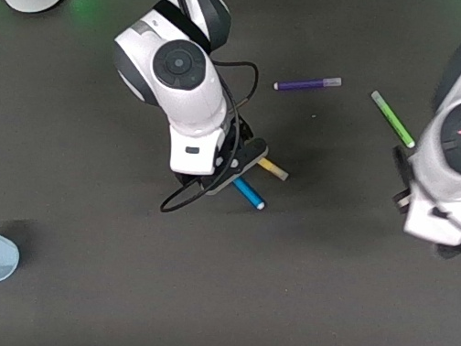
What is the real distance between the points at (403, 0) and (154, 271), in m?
0.743
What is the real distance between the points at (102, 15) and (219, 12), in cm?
52.3
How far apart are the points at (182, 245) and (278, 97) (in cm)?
34.5
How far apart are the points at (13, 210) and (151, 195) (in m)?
0.258
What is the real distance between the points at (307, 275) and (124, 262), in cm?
32.8
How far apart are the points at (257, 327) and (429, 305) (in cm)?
29.7
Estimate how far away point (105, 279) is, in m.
1.064
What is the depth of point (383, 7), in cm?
123.5
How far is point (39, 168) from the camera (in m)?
1.142
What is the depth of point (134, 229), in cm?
109.3
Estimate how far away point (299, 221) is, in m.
1.082
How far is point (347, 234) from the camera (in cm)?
107.1
